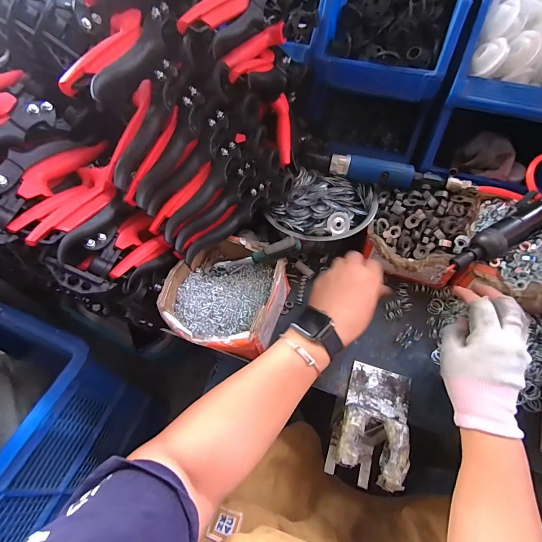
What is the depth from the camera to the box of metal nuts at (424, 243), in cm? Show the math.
Opposite edges: (436, 187), (408, 280)
Physical size across the line of sight ~ 15.1 cm
Apparent size = sqrt((436 - 408)**2 + (280 - 187)**2) = 97 px
Focal length ~ 320 px
Distance = focal length * physical size / apparent size = 320 * 15.1 / 97 = 49.8 cm
